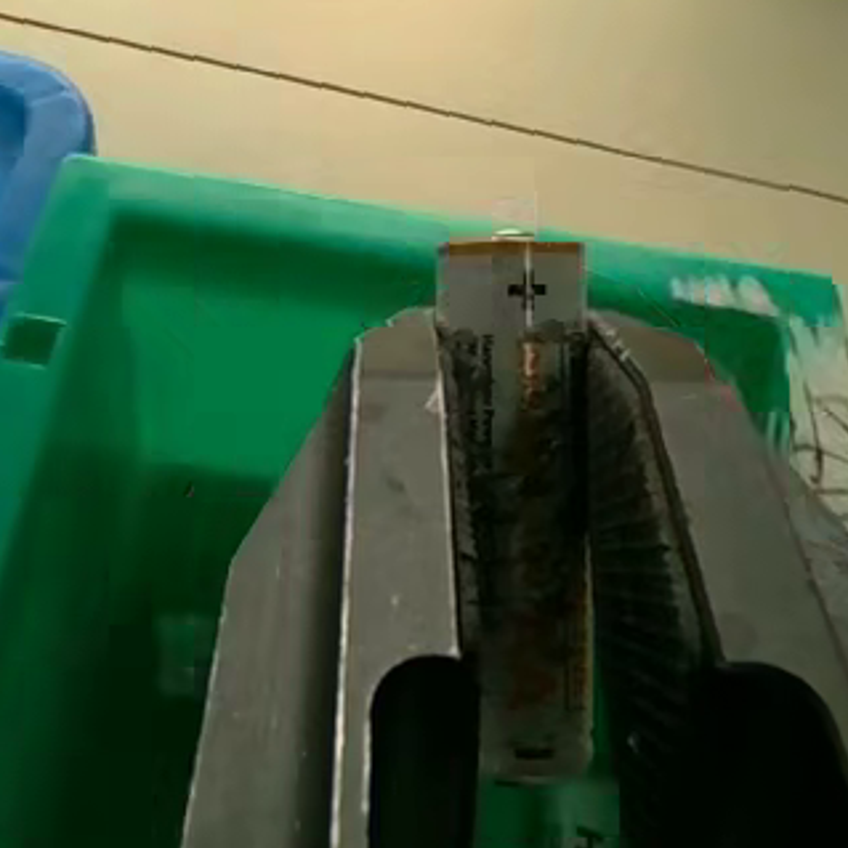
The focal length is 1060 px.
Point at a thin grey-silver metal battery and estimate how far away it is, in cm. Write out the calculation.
Position in the image: (509, 291)
Edges: (510, 237), (519, 779)
Span in pixels = √((519 − 510)² + (779 − 237)²) = 542 px
Actual span ≈ 4.9 cm
Depth = focal length × actual span / span in pixels = 1060 × 4.9 / 542 = 9.6 cm
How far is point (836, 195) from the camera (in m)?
0.28
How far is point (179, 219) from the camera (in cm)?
14.9
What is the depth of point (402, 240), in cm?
14.9
